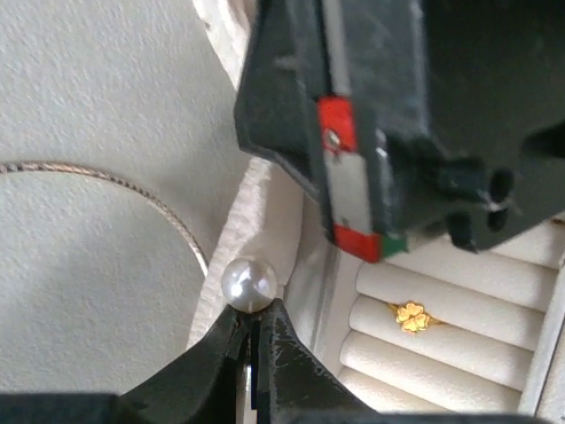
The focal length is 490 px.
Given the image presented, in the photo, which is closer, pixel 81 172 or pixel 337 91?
pixel 337 91

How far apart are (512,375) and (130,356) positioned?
0.383 ft

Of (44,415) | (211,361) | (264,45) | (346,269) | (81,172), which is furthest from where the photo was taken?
(346,269)

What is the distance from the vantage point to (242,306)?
12.9 cm

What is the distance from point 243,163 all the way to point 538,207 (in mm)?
125

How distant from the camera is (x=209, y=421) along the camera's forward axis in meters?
0.061

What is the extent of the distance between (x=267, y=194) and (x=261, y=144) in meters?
0.018

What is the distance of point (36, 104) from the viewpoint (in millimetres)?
127

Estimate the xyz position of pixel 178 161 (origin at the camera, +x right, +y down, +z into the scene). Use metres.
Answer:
(-0.033, -0.016, 0.159)

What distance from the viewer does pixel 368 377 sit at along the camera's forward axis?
0.565ft

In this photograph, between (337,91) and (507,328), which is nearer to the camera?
(337,91)

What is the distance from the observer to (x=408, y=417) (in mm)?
32

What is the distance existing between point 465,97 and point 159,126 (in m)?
0.120

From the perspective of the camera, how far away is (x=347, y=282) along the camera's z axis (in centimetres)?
17.2

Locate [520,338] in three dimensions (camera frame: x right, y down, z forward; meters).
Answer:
(0.068, 0.036, 0.138)

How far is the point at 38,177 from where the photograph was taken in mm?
131

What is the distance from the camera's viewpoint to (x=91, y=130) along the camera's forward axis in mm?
138

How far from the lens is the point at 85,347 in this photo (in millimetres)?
147

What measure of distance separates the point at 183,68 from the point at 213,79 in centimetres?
1.2

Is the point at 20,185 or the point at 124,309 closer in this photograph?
the point at 20,185

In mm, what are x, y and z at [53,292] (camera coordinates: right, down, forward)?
(-65, 23, 139)

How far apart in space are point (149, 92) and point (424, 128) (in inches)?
4.66

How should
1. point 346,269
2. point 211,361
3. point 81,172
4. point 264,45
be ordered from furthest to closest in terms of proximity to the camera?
point 346,269
point 81,172
point 264,45
point 211,361
